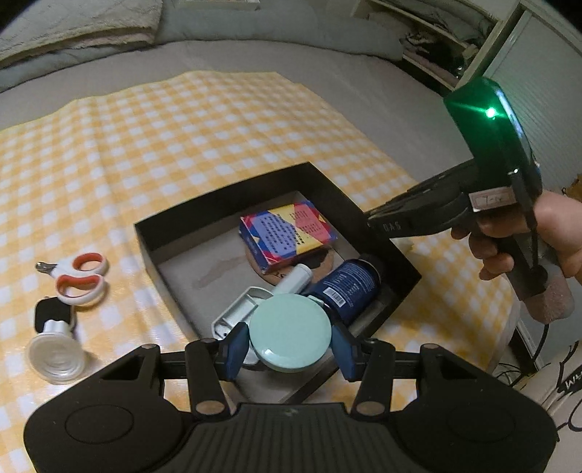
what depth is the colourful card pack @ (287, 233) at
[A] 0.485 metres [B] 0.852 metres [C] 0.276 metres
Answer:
[C] 0.276 metres
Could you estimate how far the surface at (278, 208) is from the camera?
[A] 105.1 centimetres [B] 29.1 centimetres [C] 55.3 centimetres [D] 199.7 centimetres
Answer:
[B] 29.1 centimetres
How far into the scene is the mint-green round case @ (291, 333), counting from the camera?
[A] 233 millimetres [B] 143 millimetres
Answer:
[B] 143 millimetres
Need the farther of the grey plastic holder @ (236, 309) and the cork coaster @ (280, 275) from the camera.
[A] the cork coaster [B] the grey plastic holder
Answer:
[A] the cork coaster
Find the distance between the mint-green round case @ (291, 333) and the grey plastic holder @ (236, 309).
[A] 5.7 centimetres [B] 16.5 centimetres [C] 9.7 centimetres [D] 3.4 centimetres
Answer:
[C] 9.7 centimetres
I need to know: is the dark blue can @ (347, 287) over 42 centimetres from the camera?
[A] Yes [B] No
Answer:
[B] No
